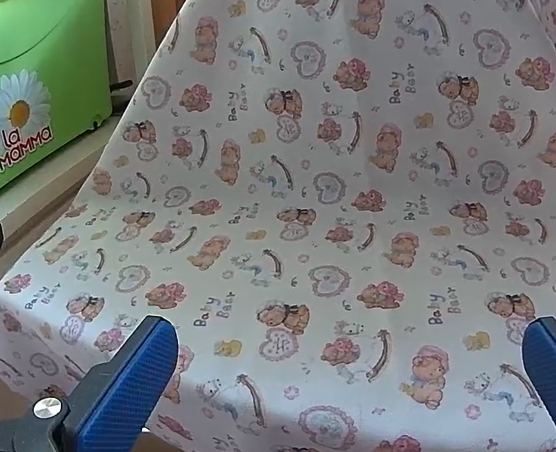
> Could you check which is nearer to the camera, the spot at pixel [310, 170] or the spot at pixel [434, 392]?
The spot at pixel [434, 392].
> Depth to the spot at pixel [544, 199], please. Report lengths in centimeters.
36.3 cm.
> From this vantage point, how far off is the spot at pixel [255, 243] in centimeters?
37.2 cm.
